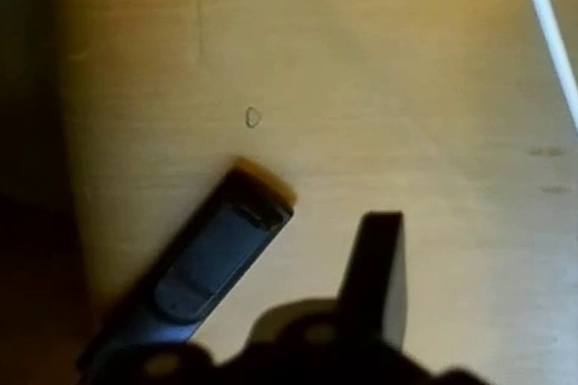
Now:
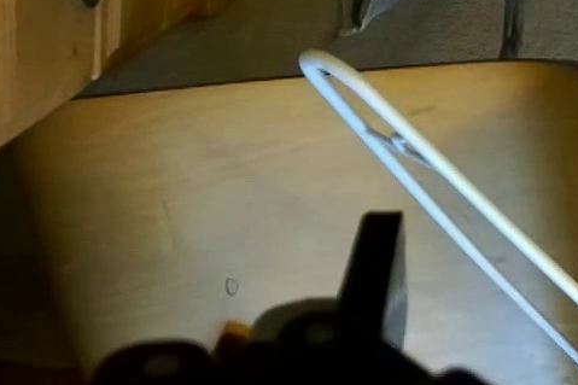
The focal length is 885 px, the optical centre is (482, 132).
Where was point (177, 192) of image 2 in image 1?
out of view
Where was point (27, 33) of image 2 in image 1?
out of view
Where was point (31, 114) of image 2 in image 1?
out of view
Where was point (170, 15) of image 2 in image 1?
out of view
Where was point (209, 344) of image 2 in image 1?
[214, 178]
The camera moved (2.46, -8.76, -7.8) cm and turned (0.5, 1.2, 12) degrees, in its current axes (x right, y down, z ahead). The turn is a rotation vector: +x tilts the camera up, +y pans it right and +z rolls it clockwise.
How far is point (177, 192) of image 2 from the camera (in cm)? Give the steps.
Same point in image 1: out of view, so can't triangulate
Depth by eye ≈ 64.1 cm
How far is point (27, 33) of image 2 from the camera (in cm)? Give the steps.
Same point in image 1: out of view, so can't triangulate
Depth by eye ≈ 48.1 cm
